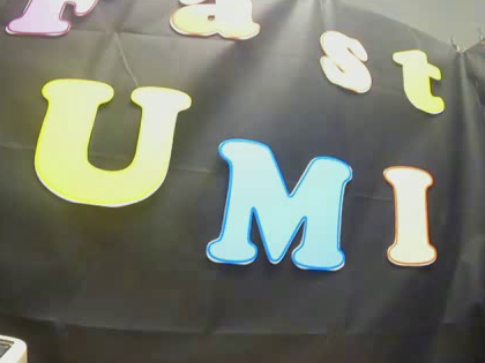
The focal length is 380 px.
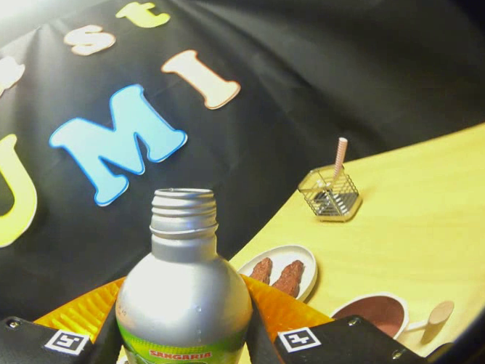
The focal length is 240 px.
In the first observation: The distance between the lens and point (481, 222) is 987 mm.
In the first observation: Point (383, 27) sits 1184 mm from the camera.
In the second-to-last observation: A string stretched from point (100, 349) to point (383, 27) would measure 1397 mm.
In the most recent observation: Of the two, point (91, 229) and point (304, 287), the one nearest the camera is point (304, 287).
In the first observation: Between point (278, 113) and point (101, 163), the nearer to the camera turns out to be point (101, 163).
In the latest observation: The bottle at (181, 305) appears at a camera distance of 79 mm.
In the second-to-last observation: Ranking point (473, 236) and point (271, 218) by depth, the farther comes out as point (473, 236).
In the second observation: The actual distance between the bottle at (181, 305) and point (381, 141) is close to 886 mm.
